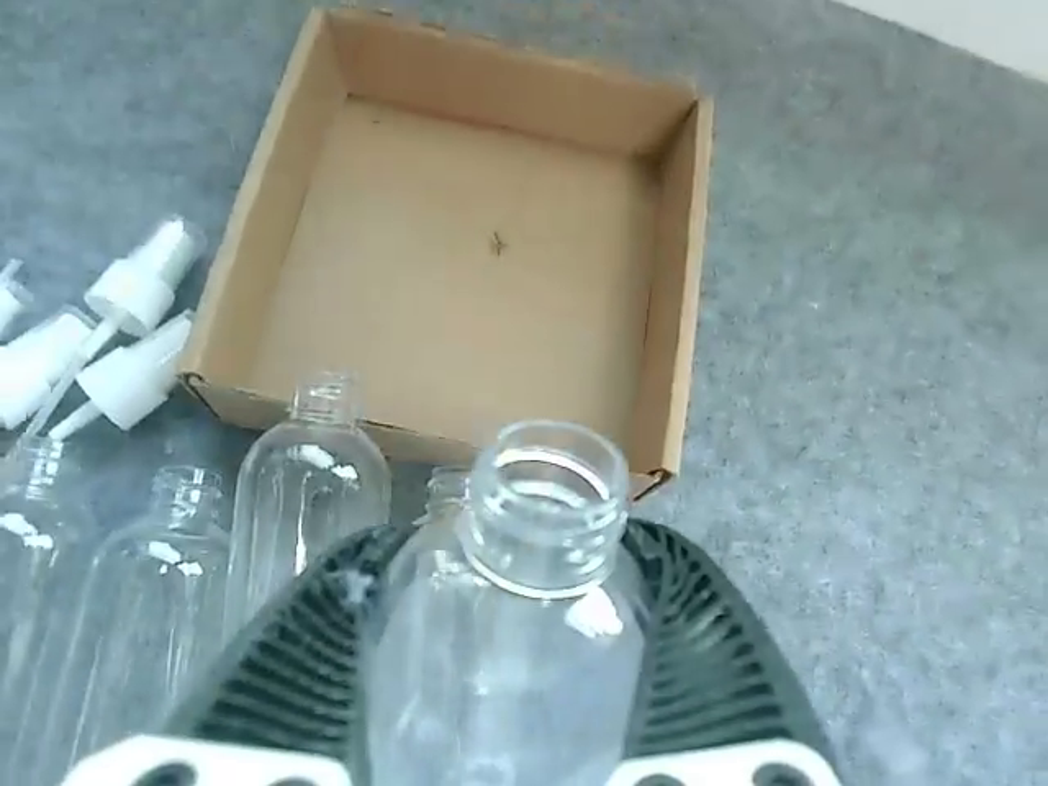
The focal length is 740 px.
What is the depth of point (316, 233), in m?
0.28
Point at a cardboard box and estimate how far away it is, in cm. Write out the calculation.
Position in the image: (264, 246)
Endpoints: (235, 201), (697, 307)
Size in pixels = sqrt((697 - 235)^2 + (307 - 201)^2) = 474 px
Actual size: about 15.4 cm
Distance from the camera = focal length * actual size / size in pixels = 740 * 15.4 / 474 = 24.0 cm
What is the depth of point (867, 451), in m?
0.28
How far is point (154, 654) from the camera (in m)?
0.23
